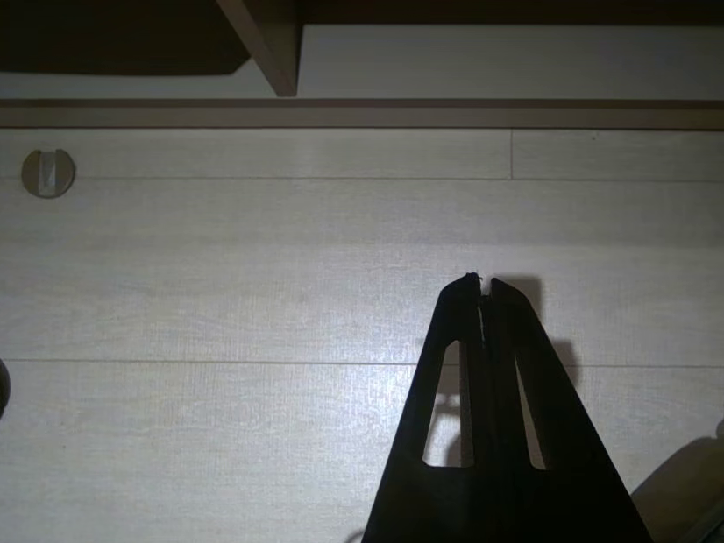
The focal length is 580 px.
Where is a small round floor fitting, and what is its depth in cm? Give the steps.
Location: (48, 173)
Edges: (20, 173), (76, 173)
Size in pixels = 76 - 20 = 56 px
Real size ~ 5.9 cm
Distance from the camera = focal length * real size / size in pixels = 580 * 5.9 / 56 = 61.1 cm
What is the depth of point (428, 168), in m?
0.61
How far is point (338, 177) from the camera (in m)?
0.61
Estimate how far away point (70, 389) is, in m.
0.60
